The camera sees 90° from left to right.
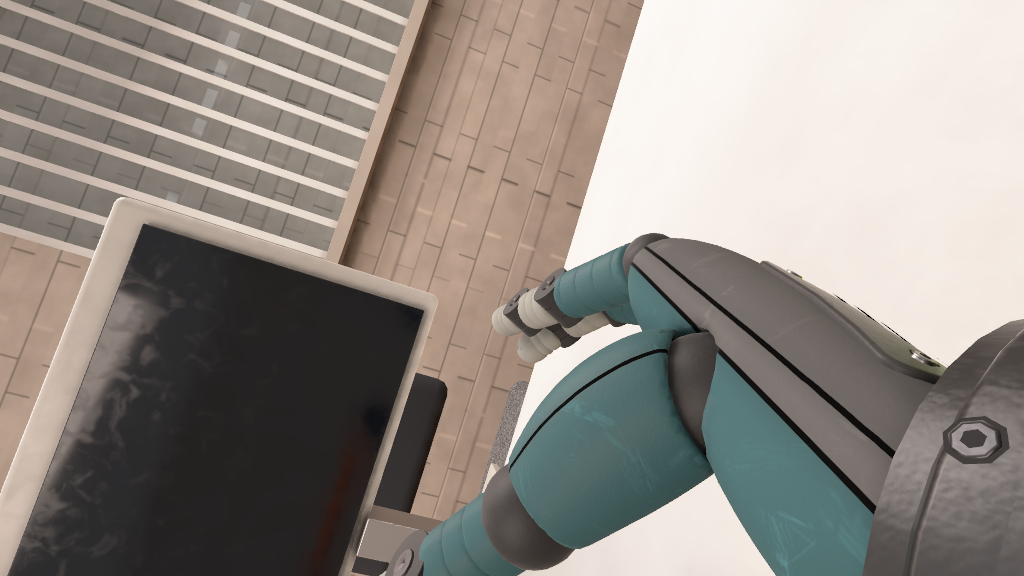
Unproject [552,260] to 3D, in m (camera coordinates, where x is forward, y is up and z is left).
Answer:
(2.655, 0.142, -0.209)

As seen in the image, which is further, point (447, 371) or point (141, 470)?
point (447, 371)

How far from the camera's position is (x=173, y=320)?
636 millimetres

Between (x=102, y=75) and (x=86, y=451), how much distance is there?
2270 millimetres

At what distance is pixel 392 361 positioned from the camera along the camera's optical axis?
27.07 inches

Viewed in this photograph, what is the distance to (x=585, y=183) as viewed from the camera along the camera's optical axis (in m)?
2.706

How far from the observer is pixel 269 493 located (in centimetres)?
65.1

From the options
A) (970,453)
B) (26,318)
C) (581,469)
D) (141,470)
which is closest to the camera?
(970,453)

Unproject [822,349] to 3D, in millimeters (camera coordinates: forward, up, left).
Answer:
(63, -8, -38)

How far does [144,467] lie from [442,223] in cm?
199.8

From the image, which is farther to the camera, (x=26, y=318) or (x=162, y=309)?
(x=26, y=318)

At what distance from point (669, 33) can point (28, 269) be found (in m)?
2.728

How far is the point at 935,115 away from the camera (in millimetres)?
250

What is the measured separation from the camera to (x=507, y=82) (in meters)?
2.637

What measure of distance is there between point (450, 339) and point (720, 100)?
2164mm

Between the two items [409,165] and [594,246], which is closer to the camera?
[594,246]

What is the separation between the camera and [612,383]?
78 mm

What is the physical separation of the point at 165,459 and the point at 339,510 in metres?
0.218

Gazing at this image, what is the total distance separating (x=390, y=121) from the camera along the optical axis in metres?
2.485

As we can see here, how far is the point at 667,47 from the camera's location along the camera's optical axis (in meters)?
0.659

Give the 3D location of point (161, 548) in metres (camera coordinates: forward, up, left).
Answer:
(0.625, -0.317, 0.426)

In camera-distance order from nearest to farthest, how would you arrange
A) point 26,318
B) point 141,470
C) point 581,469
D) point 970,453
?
point 970,453 → point 581,469 → point 141,470 → point 26,318

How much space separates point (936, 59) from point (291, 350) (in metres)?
0.670
